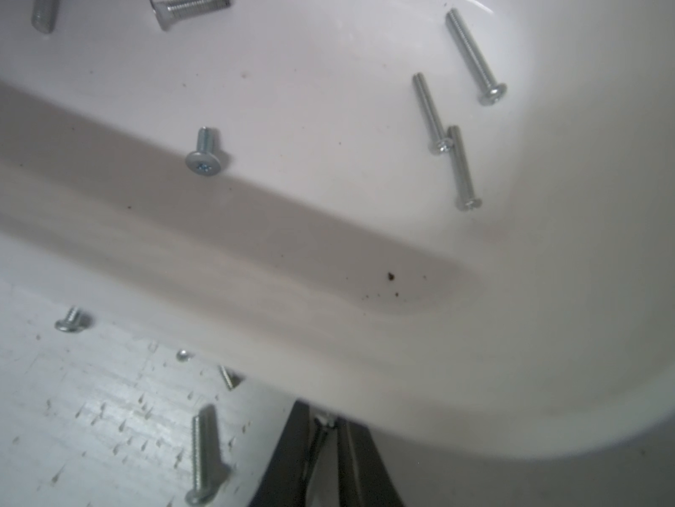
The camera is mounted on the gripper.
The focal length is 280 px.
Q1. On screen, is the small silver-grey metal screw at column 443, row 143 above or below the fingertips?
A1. above

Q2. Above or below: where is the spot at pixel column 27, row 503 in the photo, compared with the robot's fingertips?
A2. below

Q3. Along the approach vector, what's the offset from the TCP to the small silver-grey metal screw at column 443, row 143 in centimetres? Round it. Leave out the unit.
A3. 6

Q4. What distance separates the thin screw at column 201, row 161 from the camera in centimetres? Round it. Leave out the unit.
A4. 11

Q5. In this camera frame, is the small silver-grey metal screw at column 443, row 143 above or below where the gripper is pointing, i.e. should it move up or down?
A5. up

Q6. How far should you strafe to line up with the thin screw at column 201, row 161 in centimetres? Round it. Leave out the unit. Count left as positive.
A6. +5

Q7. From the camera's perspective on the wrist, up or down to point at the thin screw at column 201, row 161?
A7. up

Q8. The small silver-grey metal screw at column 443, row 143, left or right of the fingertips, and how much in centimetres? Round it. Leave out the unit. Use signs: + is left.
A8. -5

